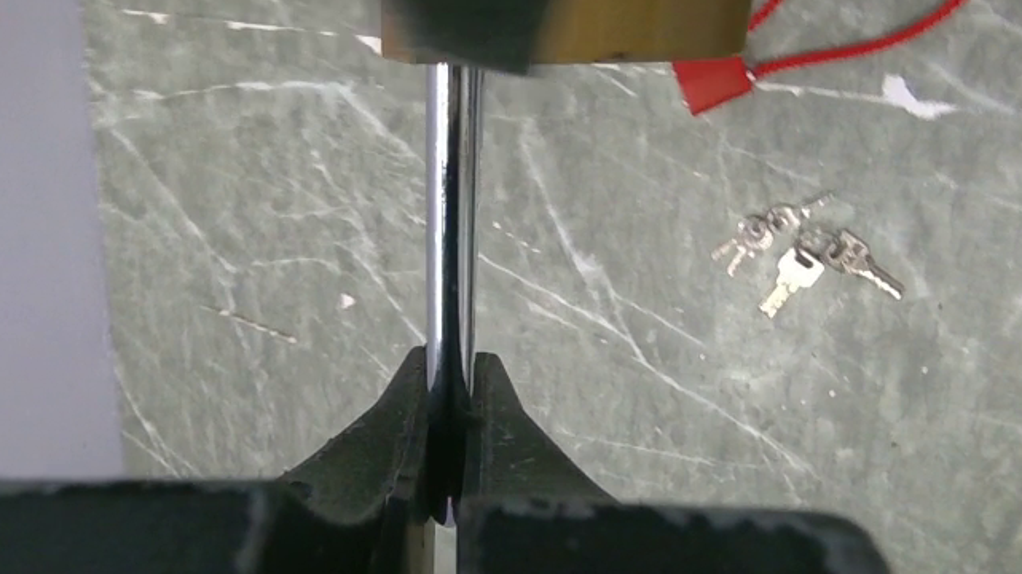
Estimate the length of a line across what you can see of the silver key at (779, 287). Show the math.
True span ≈ 3.8 cm
Opposite edges: (759, 308), (812, 255)
Span in the image = √((812 − 759)² + (308 − 255)²) = 75 px
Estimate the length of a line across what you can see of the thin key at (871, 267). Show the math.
True span ≈ 3.7 cm
Opposite edges: (832, 245), (901, 284)
Span in the image = √((901 − 832)² + (284 − 245)²) = 79 px
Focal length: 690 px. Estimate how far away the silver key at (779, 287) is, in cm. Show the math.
Depth = focal length × true span / span in the image = 690 × 3.8 / 75 = 35.0 cm
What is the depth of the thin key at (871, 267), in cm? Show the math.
Depth = focal length × true span / span in the image = 690 × 3.7 / 79 = 32.3 cm
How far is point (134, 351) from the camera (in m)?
0.626
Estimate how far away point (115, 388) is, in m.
0.656
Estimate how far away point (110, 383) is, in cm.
65.4
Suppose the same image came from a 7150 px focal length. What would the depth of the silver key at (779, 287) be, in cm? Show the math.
Depth = focal length × true span / span in the image = 7150 × 3.8 / 75 = 362.3 cm
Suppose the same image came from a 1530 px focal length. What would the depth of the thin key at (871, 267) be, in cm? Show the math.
Depth = focal length × true span / span in the image = 1530 × 3.7 / 79 = 71.7 cm
